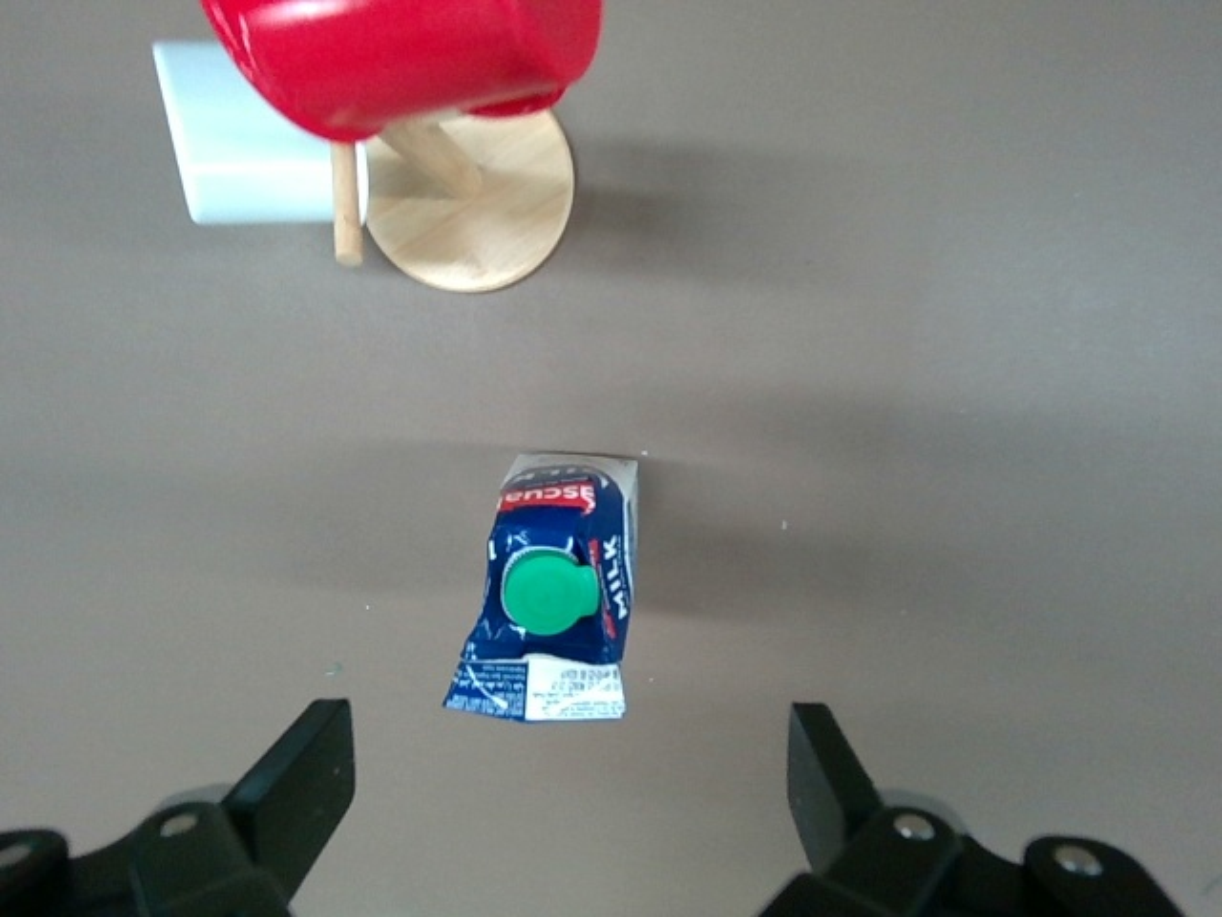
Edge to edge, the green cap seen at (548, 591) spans 3.6 cm.
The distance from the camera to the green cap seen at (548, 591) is 27.6 cm.
